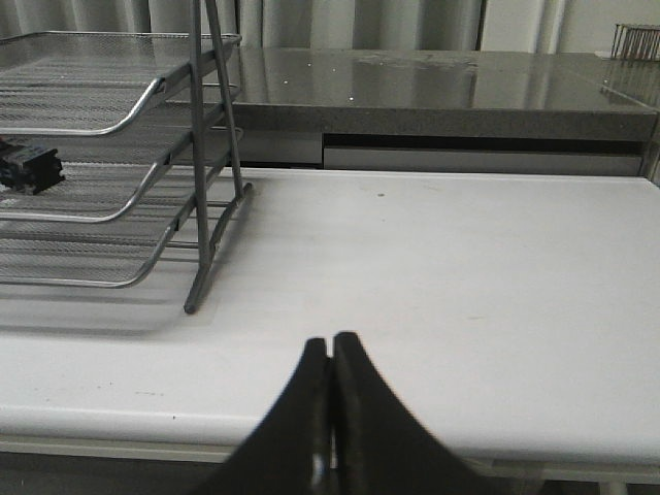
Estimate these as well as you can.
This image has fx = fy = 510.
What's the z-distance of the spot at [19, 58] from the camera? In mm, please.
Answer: approximately 586 millimeters
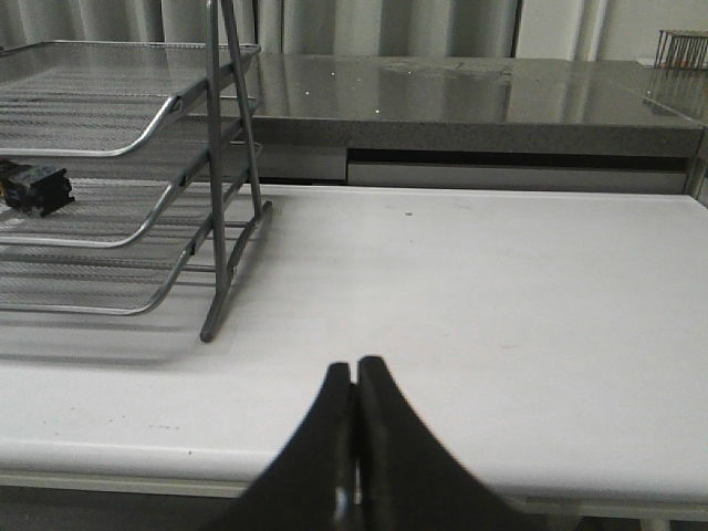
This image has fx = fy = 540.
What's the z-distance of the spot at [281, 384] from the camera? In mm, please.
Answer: approximately 404 millimeters
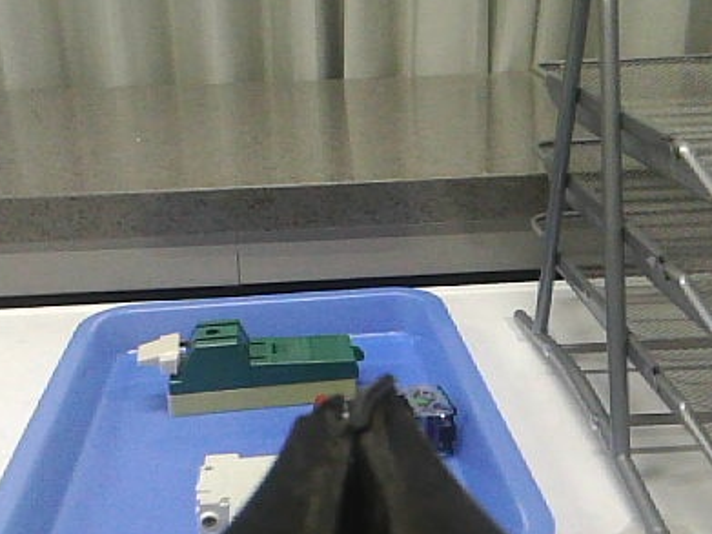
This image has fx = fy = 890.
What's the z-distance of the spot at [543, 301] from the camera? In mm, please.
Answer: approximately 624 millimeters
